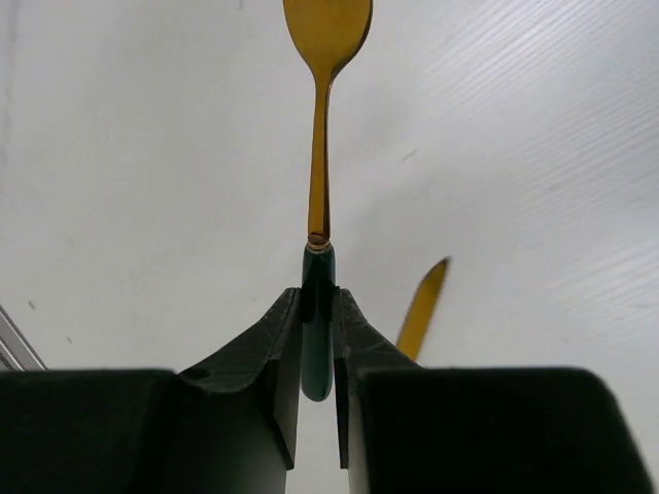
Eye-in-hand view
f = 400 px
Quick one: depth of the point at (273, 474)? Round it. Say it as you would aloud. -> Eight centimetres
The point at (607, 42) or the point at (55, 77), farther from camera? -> The point at (55, 77)
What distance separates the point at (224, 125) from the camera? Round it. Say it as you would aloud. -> Twenty-six centimetres
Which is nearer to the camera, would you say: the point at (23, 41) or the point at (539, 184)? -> The point at (539, 184)
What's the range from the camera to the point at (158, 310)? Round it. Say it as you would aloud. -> Thirty-two centimetres
